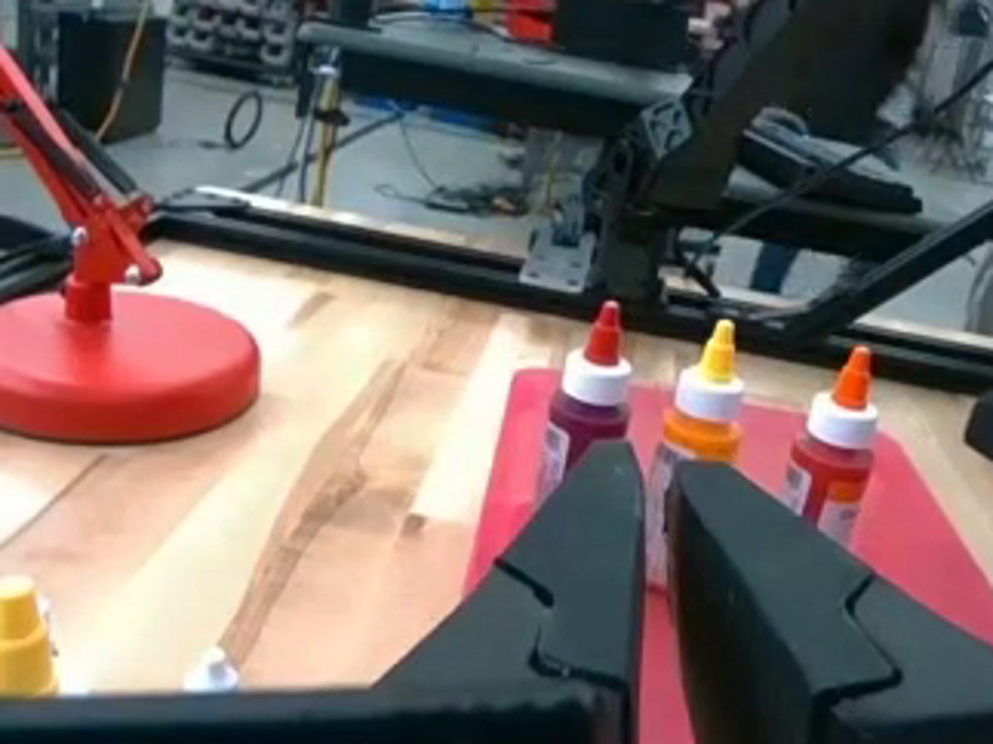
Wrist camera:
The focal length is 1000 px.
> Please tell me the depth of the orange-yellow bottle at pixel [699, 425] as seen from the camera. Give it in centimeters.
Roughly 41.5 cm from the viewpoint.
> how much do we translate the arm in the plane perpendicular to the gripper's axis to target the red tray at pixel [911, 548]
Give it in centimeters.
That's 15.3 cm to the right and 21.5 cm down.
> Quick one: depth of the red tray, in centimeters?
About 48.3 cm.
> L/R offset to the orange-yellow bottle at pixel [699, 425] from the tips, in centimeters?
Close to 4.1 cm to the right.
